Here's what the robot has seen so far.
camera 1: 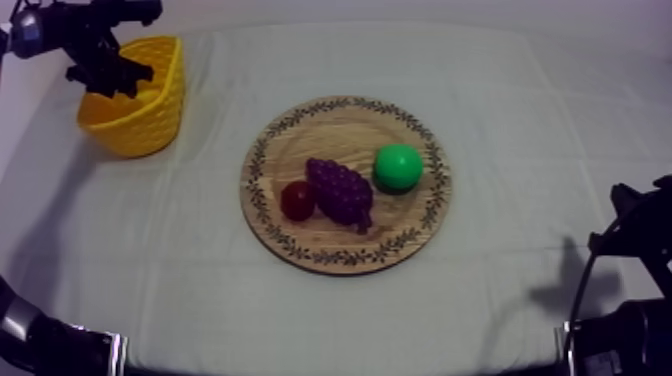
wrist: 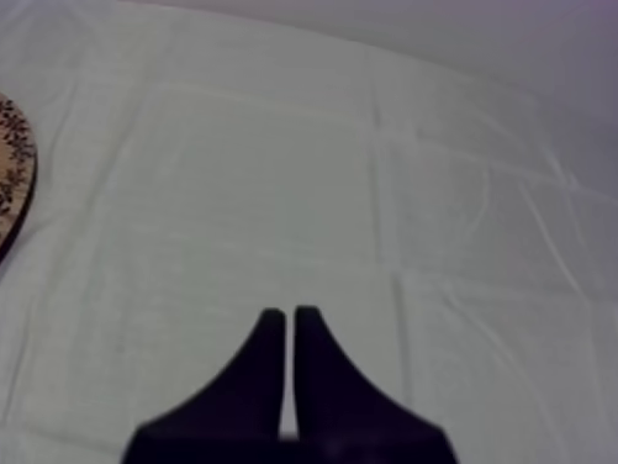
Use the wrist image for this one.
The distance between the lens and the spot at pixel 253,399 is 7 cm.
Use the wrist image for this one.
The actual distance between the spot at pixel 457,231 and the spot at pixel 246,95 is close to 24 cm.
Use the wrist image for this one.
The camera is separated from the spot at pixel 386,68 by 57 cm.
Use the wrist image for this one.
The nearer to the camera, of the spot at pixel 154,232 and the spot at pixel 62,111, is the spot at pixel 154,232.
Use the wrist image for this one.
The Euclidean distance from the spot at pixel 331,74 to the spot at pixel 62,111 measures 30 cm.
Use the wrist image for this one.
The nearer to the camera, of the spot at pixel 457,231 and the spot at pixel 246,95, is the spot at pixel 457,231.
